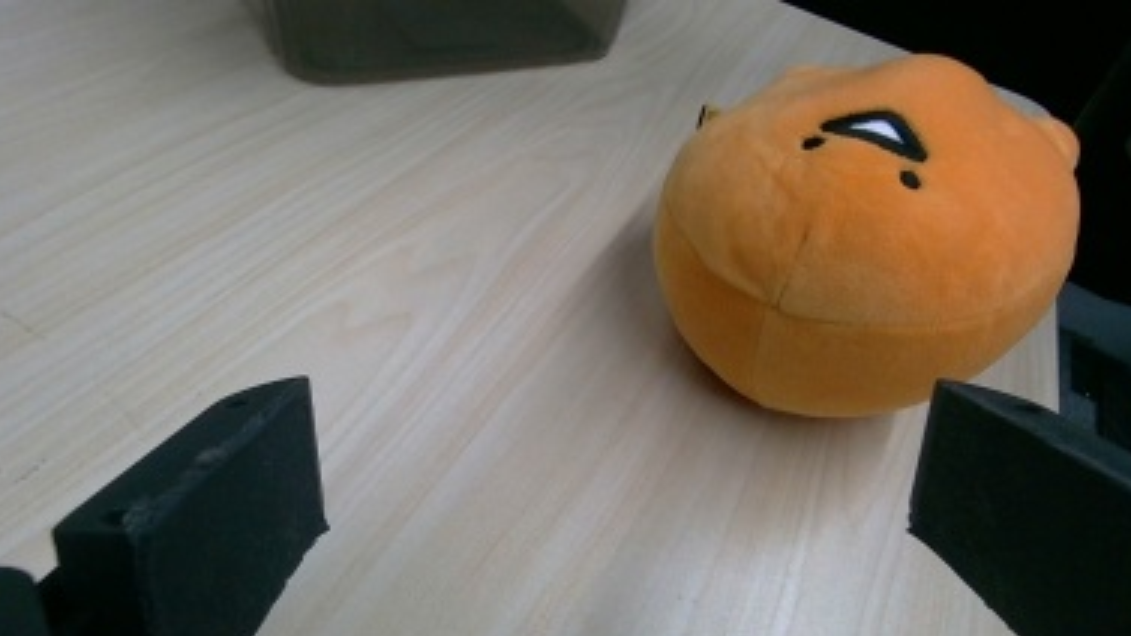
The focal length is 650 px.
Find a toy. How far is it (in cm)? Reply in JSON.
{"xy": [865, 226], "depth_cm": 16.4}
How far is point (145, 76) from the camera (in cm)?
30.0
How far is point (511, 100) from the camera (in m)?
0.34
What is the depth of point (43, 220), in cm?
23.4
